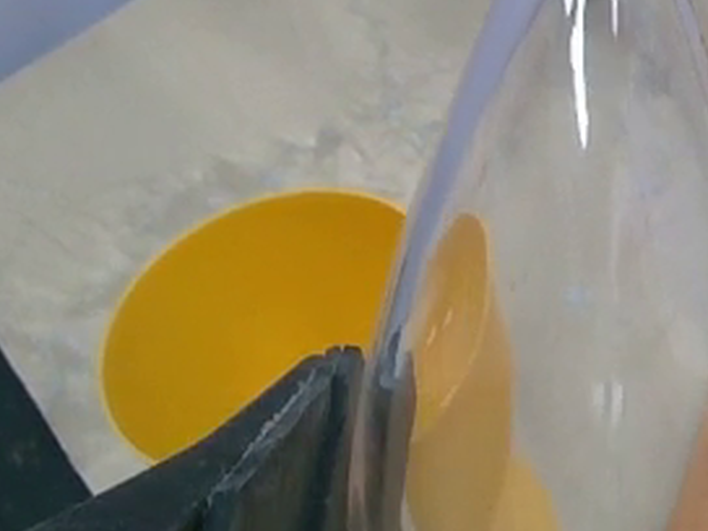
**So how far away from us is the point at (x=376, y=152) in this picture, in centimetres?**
Estimated at 53.0 centimetres.

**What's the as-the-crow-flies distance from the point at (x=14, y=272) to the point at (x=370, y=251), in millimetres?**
Straight line: 300 millimetres.

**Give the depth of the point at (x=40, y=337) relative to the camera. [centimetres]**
I'd estimate 52.8 centimetres.

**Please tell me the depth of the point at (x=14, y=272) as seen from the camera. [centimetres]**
Roughly 55.6 centimetres.

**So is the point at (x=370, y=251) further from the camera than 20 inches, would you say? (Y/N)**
N

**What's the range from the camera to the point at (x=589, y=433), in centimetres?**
It's 11.3 centimetres away.

